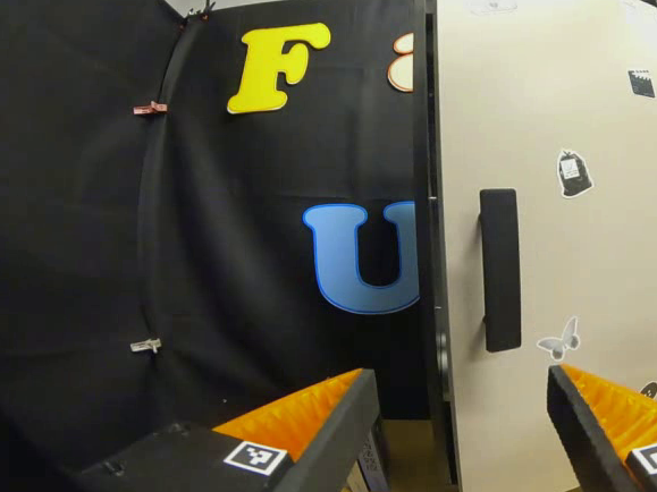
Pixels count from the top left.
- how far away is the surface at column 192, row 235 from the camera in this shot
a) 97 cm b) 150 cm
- a) 97 cm
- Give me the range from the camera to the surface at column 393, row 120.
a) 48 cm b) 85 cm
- b) 85 cm
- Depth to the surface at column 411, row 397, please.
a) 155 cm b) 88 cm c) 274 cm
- b) 88 cm
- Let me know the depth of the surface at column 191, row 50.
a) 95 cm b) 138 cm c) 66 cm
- a) 95 cm
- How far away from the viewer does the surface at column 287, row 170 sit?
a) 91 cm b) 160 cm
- a) 91 cm
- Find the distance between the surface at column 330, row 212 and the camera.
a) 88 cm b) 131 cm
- a) 88 cm
